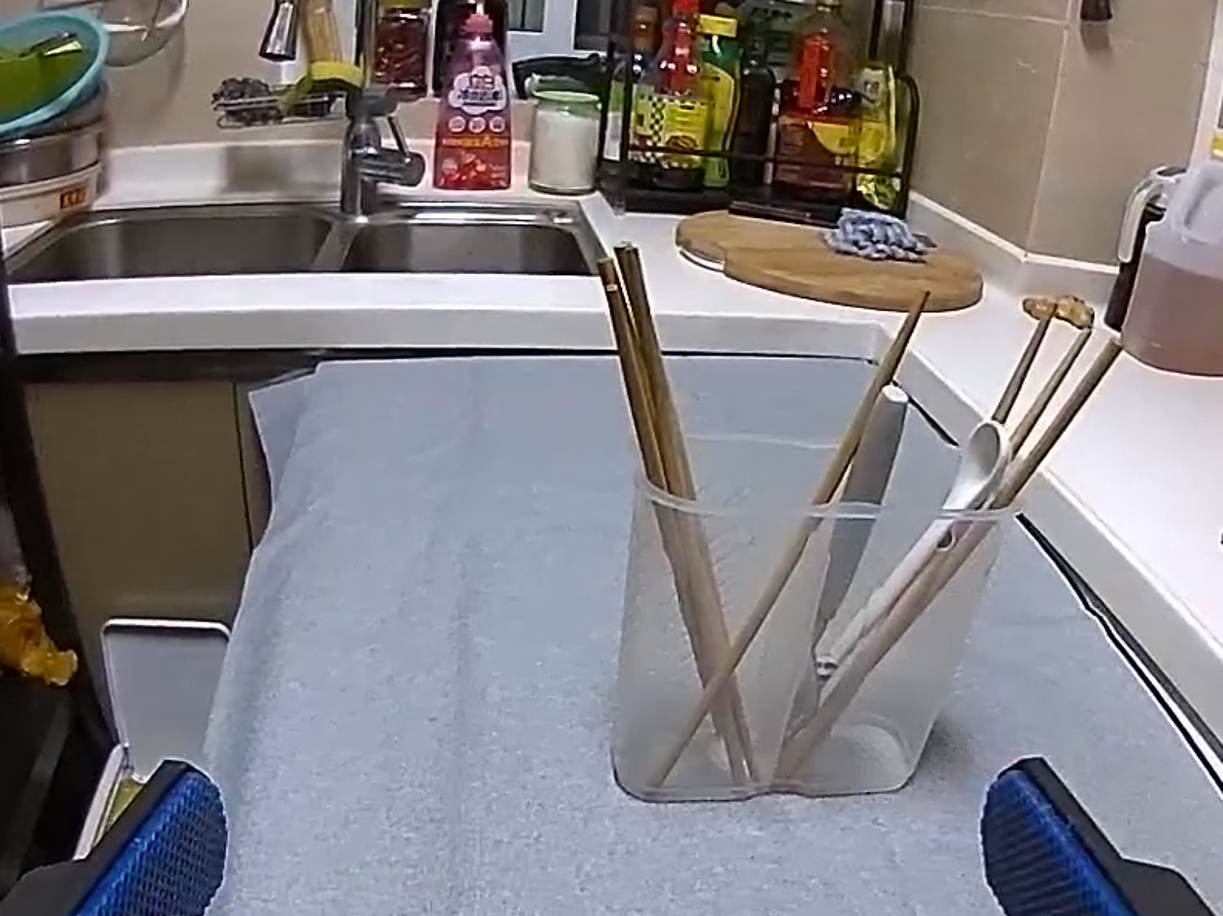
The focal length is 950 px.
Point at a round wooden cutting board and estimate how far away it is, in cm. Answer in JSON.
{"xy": [773, 256], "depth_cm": 97.1}
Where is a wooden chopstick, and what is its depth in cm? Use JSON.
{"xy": [850, 444], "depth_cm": 33.5}
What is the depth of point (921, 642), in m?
0.373
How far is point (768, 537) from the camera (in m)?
0.332
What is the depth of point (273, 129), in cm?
121.1
